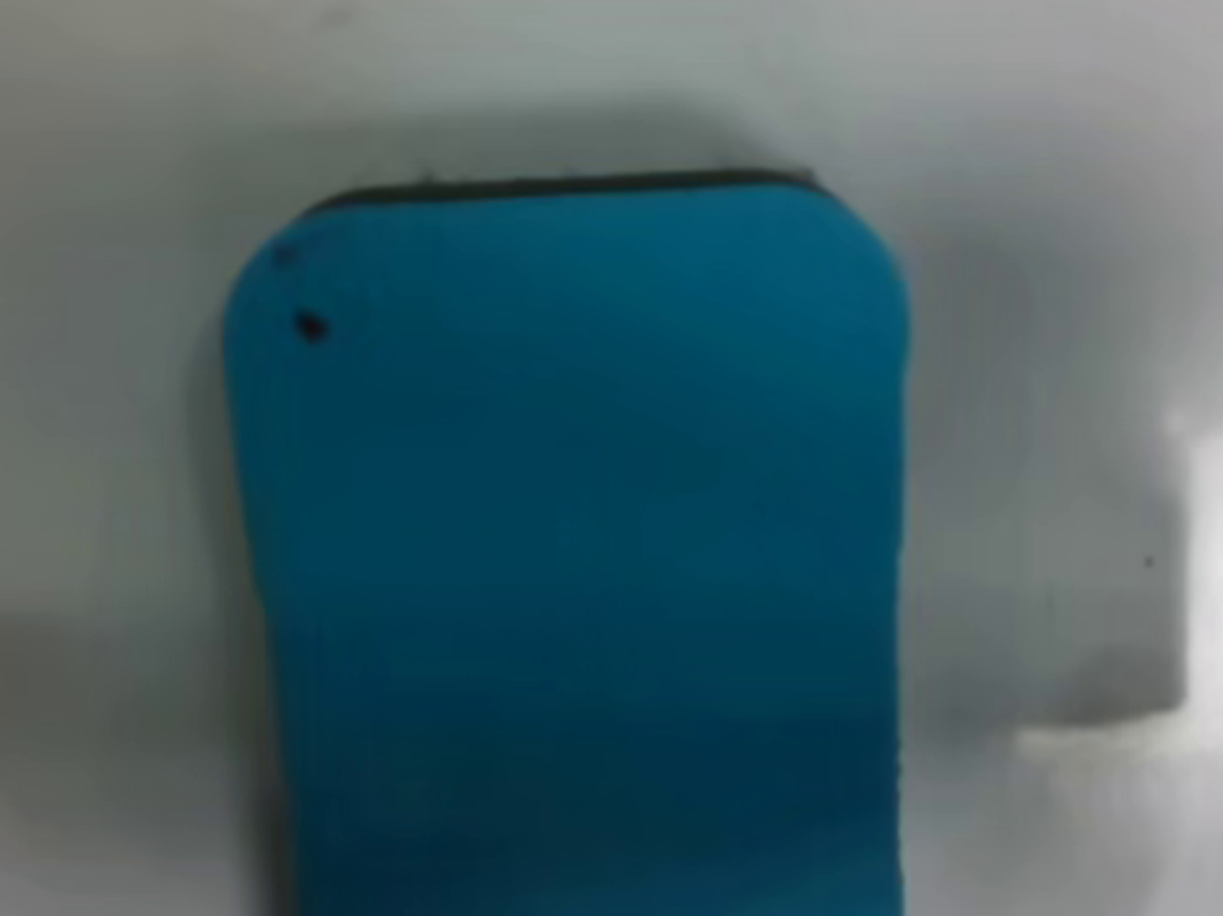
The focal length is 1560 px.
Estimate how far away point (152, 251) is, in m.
0.130
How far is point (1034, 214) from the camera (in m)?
0.131
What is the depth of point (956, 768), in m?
0.143
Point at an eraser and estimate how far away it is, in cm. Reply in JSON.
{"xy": [573, 612], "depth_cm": 13.0}
